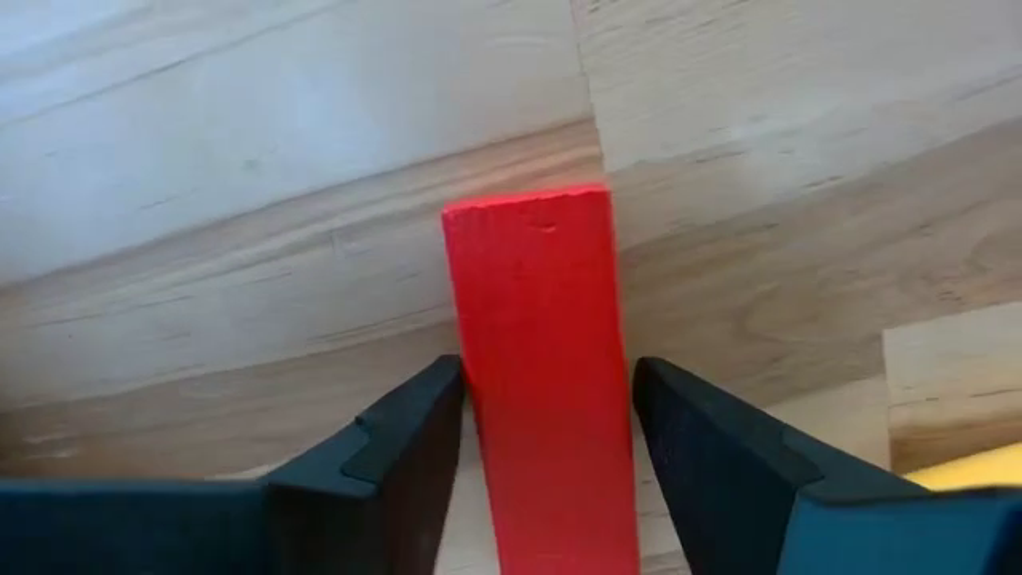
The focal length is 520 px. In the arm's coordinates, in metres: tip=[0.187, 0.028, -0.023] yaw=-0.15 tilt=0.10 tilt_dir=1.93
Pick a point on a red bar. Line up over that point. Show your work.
Red bar: pixel (534, 288)
Spot straight below the gripper: (562, 382)
Gap right in the image ≈ -0.006 m
Gap up in the image ≈ 0.024 m
Image right, in the arm's axes = (cos(yaw), sin(yaw)) = (cos(-0.15), sin(-0.15)) = (0.989, -0.149)
Image up, in the arm's axes = (-sin(yaw), cos(yaw)) = (0.149, 0.989)
Move = gap right × image right + gap up × image up = -0.006 × (0.989, -0.149) + 0.024 × (0.149, 0.989) = (-0.002, 0.025) m
New position = tip + move = (0.187, 0.028) + (-0.002, 0.025) = (0.185, 0.053) m
Length of the move = √((-0.002)² + 0.025²) = 0.025 m
Lined up before the move (within 0.02 m)? 0.025 ≥ 0.02, so no
